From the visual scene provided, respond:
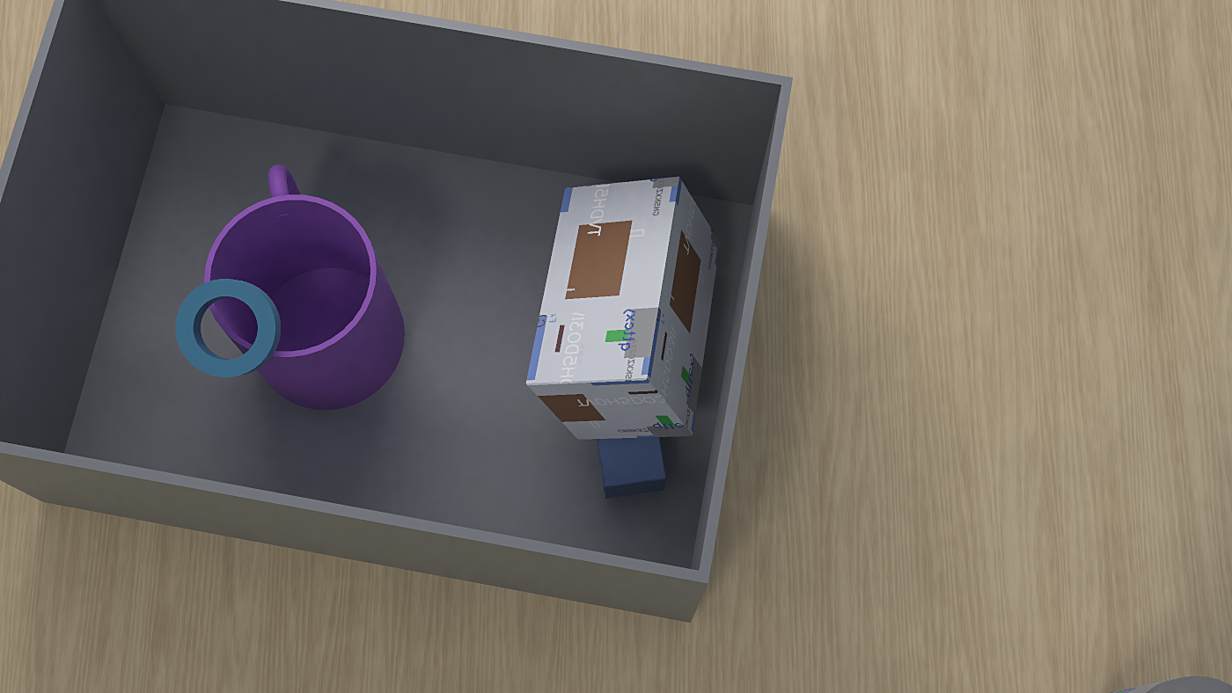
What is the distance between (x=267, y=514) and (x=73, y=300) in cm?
20.4

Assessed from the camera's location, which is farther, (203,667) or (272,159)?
(272,159)

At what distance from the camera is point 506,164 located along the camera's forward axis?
95.0 centimetres

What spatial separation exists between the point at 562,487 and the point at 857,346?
19.5 cm

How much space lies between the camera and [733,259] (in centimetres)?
93.3

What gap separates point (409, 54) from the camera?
0.83 meters

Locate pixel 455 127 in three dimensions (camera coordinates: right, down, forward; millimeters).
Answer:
(-95, -129, 912)

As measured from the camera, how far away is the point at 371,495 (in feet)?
2.93

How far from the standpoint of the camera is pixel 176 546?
887mm

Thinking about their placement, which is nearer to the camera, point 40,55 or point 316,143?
point 40,55

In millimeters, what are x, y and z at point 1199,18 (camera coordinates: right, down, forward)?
(370, -209, 981)

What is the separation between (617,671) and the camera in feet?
2.85

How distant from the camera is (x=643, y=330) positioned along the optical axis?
80.3 cm

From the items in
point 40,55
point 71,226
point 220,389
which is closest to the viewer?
point 40,55

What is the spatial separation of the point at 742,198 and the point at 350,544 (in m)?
0.31

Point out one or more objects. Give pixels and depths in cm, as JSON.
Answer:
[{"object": "mug", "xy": [310, 296], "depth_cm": 92.2}]

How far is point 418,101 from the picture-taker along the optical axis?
88.5cm

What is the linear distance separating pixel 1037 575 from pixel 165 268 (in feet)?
1.78
